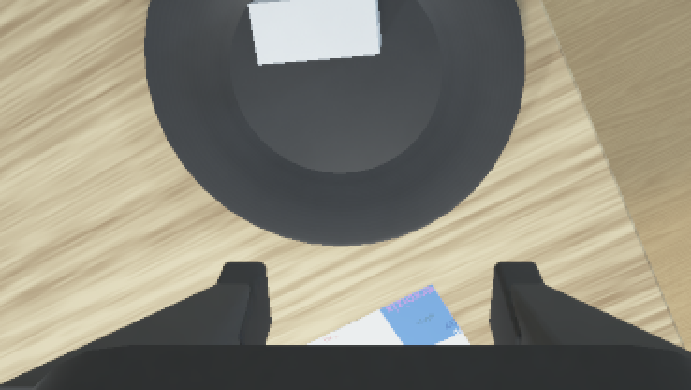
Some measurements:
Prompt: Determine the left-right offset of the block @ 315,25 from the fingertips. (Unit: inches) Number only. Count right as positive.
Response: -1.4

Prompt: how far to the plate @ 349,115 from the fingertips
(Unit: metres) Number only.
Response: 0.302

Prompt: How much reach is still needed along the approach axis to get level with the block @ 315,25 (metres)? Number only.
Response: 0.255

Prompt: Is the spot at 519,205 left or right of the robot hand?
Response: right

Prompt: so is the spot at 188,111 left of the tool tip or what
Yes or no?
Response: yes

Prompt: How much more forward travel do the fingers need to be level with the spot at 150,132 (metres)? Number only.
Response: 0.303

